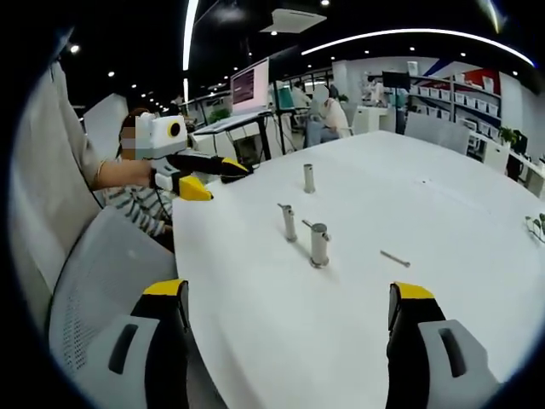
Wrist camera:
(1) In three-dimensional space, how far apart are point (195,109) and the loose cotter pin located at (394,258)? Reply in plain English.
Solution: A straight line from point (195,109) to the loose cotter pin located at (394,258) would be 589.4 centimetres long.
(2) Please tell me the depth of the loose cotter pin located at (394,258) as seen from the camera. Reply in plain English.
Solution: The loose cotter pin located at (394,258) has a depth from the camera of 21.9 centimetres.
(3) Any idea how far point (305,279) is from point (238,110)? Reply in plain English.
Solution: The real-world distance between point (305,279) and point (238,110) is approximately 87.6 centimetres.
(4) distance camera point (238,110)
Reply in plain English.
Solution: Along the camera's viewing axis, point (238,110) is 81.5 centimetres out.
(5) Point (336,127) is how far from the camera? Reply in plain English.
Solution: Looking through the camera, point (336,127) is about 202.6 centimetres away.
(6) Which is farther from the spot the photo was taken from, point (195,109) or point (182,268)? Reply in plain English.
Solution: From the camera's viewpoint, the farther of point (195,109) and point (182,268) is point (195,109).
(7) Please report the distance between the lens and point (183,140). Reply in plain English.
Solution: The estimated depth of point (183,140) from the camera is 25.7 centimetres.
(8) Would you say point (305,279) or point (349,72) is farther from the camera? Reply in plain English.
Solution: When point (305,279) and point (349,72) are compared by camera distance, the farther is point (349,72).
